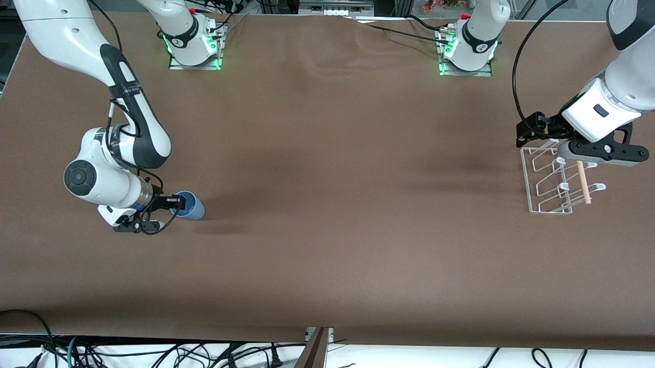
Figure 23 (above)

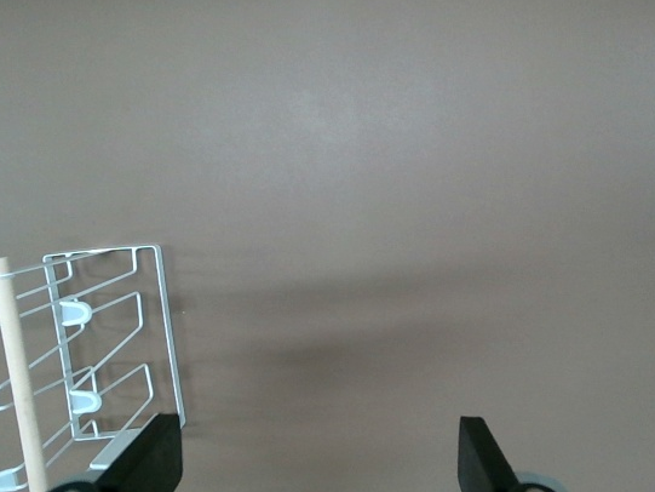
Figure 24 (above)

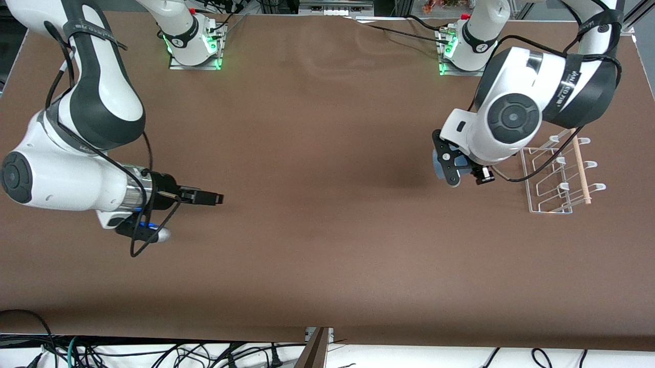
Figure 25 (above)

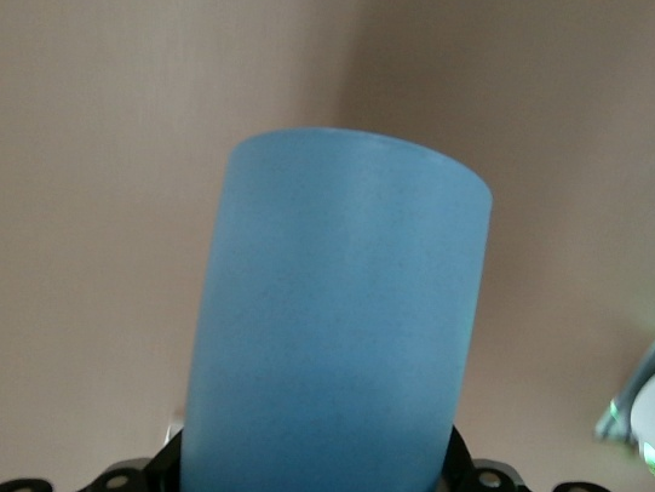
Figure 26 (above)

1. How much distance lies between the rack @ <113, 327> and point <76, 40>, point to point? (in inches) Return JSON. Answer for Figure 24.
{"result_in": 12.7}
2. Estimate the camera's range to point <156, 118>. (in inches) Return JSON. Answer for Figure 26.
{"result_in": 14.4}
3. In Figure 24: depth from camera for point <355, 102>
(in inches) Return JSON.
{"result_in": 20.3}
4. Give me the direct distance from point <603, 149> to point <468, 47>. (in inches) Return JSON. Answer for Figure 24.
{"result_in": 7.6}
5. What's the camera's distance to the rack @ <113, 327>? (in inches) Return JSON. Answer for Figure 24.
{"result_in": 22.3}
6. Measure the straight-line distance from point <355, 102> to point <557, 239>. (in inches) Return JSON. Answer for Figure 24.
{"result_in": 11.0}
